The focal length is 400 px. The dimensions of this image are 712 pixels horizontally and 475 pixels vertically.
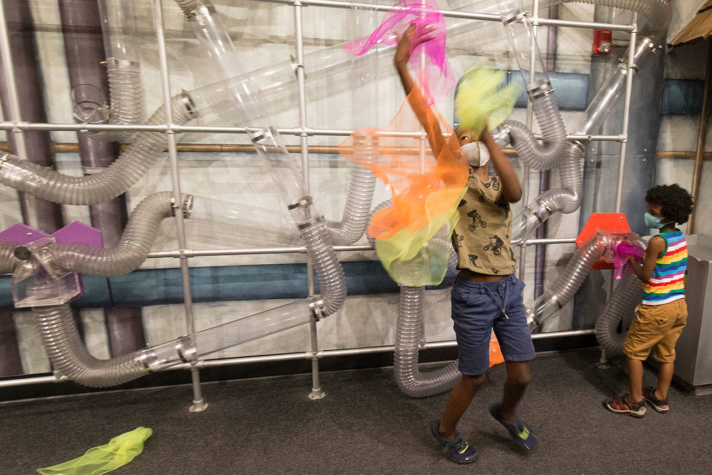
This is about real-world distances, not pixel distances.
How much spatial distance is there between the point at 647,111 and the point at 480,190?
4.79 feet

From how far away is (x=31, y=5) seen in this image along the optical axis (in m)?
1.56

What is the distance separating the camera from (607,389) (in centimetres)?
182

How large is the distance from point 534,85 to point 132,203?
5.86 feet

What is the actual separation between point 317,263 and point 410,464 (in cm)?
79

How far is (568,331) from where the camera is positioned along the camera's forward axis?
203 cm

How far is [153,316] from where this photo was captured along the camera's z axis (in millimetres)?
1857

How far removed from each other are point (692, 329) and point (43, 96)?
2.91 metres

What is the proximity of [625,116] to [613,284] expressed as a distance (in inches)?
34.4

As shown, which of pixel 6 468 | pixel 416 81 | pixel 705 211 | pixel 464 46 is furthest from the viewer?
pixel 705 211

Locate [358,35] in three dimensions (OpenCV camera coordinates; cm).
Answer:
(1, -73, 143)

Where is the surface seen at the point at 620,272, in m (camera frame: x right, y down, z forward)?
(1.17, 0.15, 1.76)

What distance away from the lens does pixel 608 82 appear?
6.07 ft

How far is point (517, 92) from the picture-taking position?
1.20 metres

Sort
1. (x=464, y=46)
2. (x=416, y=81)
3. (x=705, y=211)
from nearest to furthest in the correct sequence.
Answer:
(x=416, y=81), (x=464, y=46), (x=705, y=211)

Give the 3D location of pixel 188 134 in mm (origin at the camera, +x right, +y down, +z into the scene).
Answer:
(-715, -441, 1700)

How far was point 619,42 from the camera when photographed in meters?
1.95

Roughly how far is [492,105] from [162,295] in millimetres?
1608

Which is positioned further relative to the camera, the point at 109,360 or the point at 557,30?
the point at 557,30

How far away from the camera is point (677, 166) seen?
2109 mm

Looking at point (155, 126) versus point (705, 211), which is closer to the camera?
point (155, 126)

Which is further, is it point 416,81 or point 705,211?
point 705,211

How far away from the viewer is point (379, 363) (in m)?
2.03
